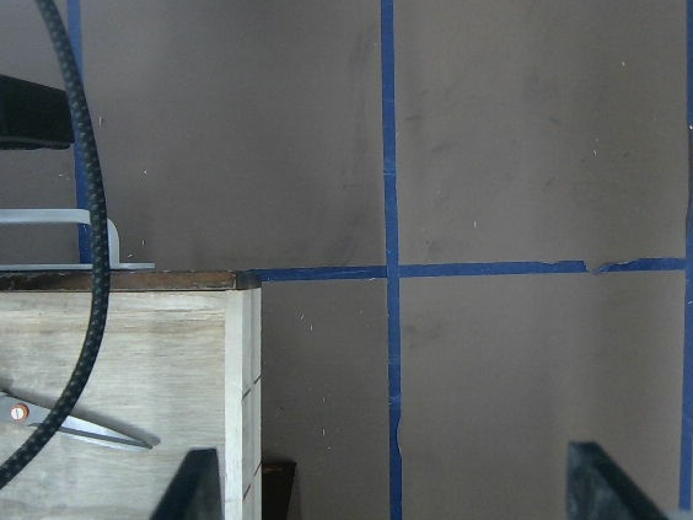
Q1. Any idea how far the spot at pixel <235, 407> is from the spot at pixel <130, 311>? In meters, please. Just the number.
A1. 0.097

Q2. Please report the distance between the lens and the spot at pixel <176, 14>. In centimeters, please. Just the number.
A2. 43.5

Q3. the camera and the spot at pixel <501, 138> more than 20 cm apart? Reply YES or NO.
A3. YES

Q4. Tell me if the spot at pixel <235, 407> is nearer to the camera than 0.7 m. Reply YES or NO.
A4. YES

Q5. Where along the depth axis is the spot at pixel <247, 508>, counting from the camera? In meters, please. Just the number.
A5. 0.308

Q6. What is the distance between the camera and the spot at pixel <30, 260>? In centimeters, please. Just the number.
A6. 45.3

